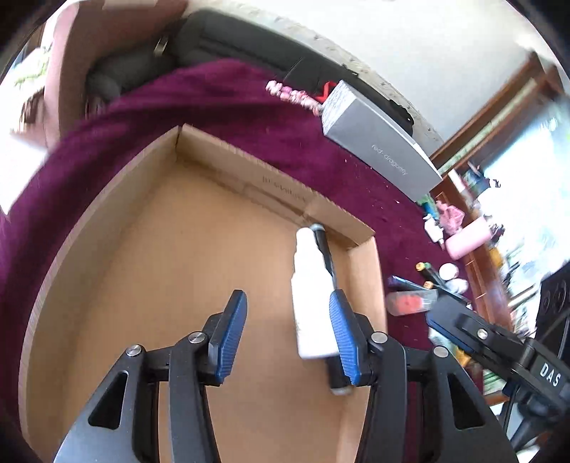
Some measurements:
The surface at (353, 139) appears at a camera distance of 0.360 metres.
The surface at (415, 223) and the surface at (398, 181) are 0.096 metres apart.
The direct distance between the surface at (229, 270) and the surface at (415, 288) works out to 0.236 metres.
